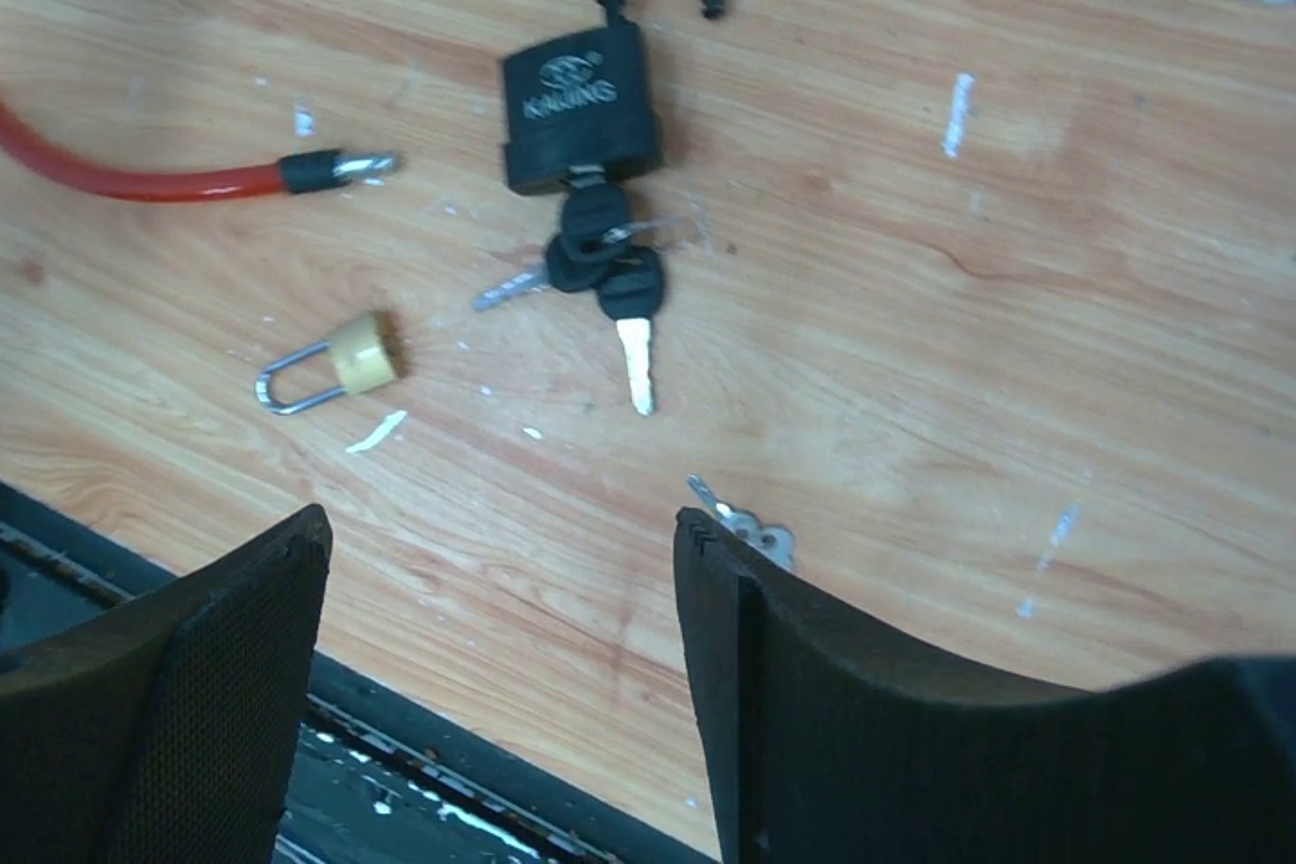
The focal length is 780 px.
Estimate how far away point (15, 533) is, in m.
0.424
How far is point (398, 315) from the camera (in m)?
0.329
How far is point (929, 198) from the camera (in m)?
0.262
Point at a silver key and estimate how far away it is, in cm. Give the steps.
Pixel: (634, 328)
Opposite edges: (633, 319), (637, 410)
Size in the image = sqrt((637 - 633)^2 + (410 - 319)^2) = 91 px
Real size: about 3.5 cm
Distance = focal length * real size / size in the image = 780 * 3.5 / 91 = 30.0 cm
